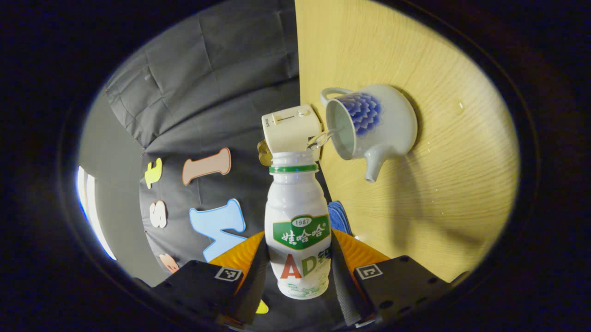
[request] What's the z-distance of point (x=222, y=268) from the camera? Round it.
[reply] 7 cm.
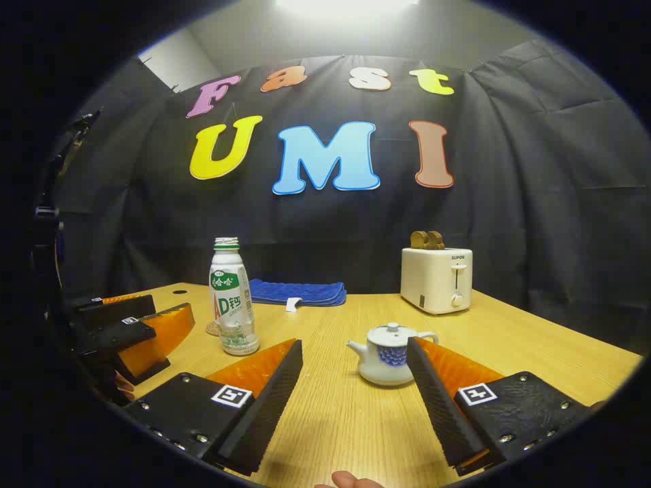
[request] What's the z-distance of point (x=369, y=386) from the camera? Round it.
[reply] 17 cm.
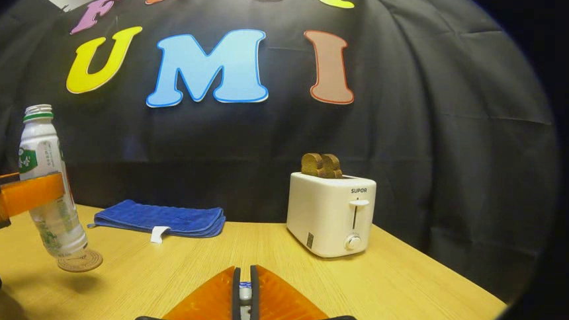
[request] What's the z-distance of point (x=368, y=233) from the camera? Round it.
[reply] 37 cm.
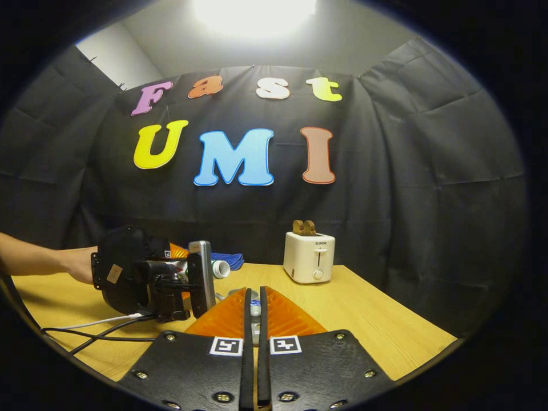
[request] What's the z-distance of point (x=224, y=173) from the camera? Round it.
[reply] 76 cm.
